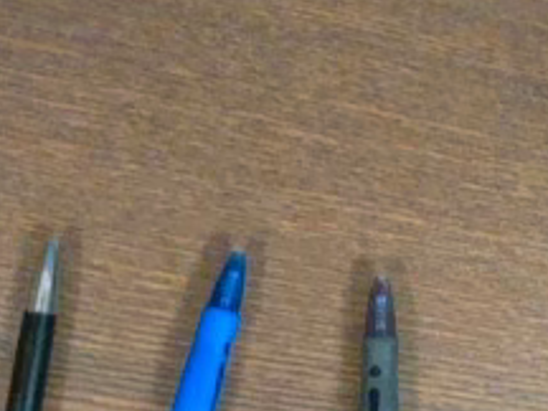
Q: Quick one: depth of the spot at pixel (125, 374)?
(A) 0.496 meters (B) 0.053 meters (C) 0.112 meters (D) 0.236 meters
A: (D)
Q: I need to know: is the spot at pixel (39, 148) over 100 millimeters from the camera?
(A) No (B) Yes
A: (B)
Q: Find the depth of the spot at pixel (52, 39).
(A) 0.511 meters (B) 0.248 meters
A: (B)
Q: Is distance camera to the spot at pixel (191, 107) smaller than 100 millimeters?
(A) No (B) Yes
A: (A)
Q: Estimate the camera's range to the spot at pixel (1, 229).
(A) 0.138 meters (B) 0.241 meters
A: (B)
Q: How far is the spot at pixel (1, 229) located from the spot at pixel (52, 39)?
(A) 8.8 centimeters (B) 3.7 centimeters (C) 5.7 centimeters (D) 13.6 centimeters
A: (C)
